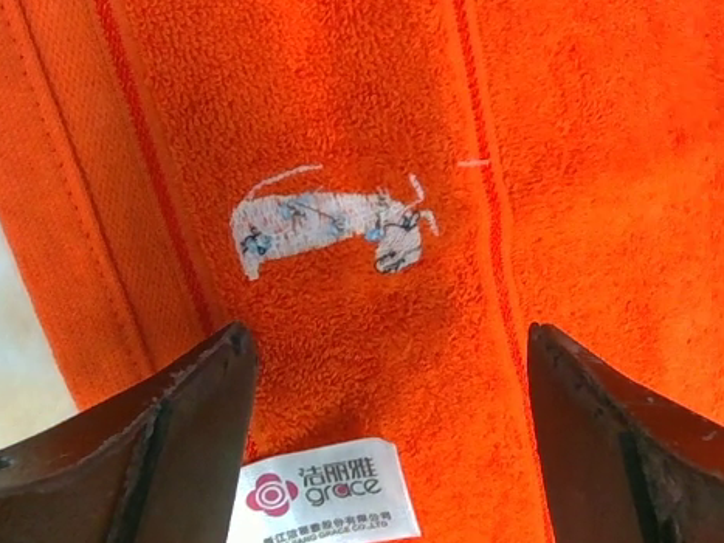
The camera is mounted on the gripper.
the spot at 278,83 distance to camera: 14.1 cm
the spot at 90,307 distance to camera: 14.2 cm
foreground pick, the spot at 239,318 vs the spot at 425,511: the spot at 239,318
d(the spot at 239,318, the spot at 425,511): 7.4 cm
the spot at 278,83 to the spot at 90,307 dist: 6.1 cm
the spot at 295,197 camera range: 14.8 cm
